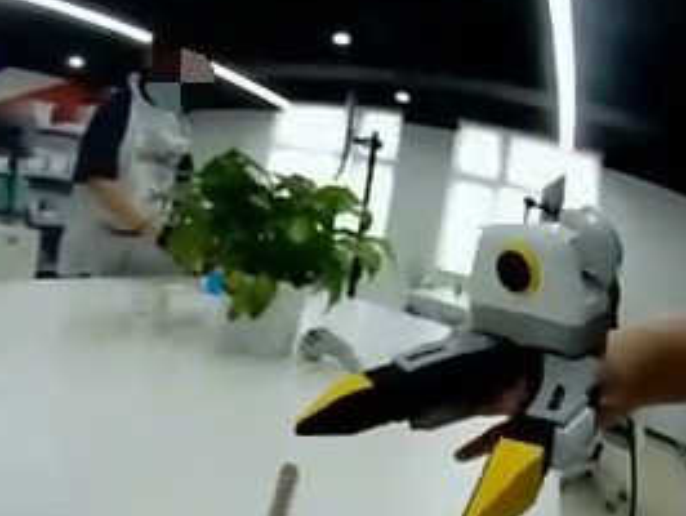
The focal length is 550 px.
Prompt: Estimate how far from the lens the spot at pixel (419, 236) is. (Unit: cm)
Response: roughly 546cm

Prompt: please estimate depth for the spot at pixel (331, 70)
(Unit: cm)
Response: roughly 530cm

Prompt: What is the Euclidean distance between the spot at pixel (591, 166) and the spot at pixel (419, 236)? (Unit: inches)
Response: roughly 75in

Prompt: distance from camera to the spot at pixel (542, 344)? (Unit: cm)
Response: roughly 29cm

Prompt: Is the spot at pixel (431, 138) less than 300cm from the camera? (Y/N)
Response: N

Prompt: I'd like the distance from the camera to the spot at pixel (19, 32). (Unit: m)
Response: roughly 4.53m

